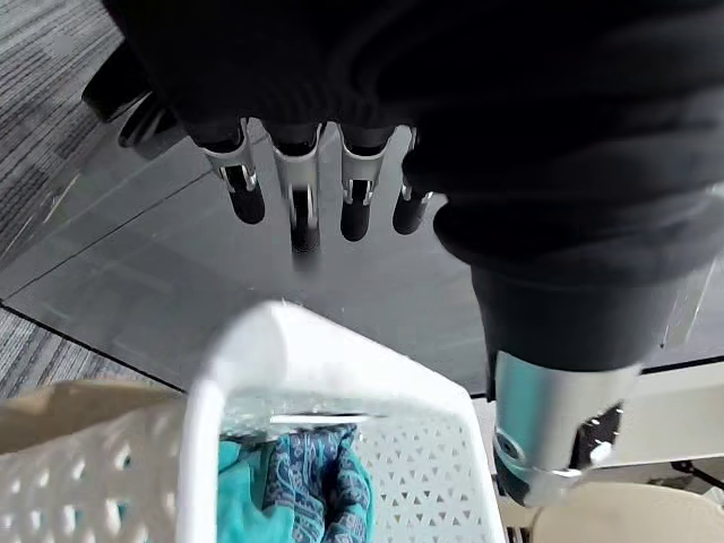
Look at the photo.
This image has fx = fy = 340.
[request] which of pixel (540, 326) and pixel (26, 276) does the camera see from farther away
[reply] pixel (26, 276)
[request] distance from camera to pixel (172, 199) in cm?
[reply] 33.4
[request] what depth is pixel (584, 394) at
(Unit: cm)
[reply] 9.4
